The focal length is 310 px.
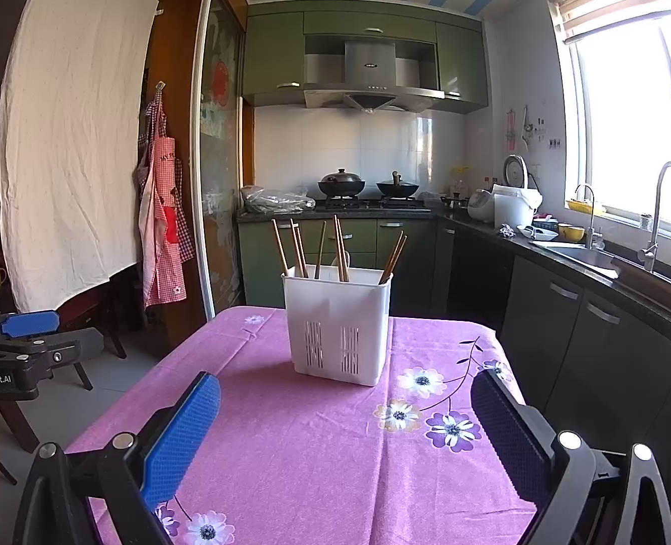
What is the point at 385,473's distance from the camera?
0.275 meters

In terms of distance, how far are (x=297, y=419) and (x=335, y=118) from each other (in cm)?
231.4

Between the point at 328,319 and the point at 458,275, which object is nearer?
the point at 328,319

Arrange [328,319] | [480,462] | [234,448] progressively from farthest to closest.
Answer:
[328,319] → [234,448] → [480,462]

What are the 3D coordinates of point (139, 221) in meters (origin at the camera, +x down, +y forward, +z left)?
(-0.246, 1.199, 0.892)

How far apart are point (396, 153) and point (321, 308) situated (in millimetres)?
2203

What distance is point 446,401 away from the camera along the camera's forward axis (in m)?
0.382

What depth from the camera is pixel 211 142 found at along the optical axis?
1451 mm

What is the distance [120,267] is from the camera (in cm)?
110.6

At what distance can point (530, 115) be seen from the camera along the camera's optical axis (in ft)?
4.911

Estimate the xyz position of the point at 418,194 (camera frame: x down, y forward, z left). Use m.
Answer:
(-0.638, 2.389, -0.662)

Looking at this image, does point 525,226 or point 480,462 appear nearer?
point 480,462

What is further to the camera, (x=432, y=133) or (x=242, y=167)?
(x=432, y=133)

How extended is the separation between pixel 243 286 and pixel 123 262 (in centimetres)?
104.6

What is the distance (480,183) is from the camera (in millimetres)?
2081

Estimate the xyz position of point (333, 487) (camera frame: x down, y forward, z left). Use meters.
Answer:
(0.218, 0.260, 0.003)

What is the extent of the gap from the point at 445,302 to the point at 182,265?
1.508 m

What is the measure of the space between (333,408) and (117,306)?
92.13 inches

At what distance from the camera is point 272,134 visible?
2225mm

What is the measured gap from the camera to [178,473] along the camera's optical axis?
71mm

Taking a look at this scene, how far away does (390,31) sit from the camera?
1.674 metres

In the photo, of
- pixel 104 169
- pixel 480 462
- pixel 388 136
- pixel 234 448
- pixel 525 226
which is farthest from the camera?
pixel 388 136

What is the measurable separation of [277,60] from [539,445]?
2.281m
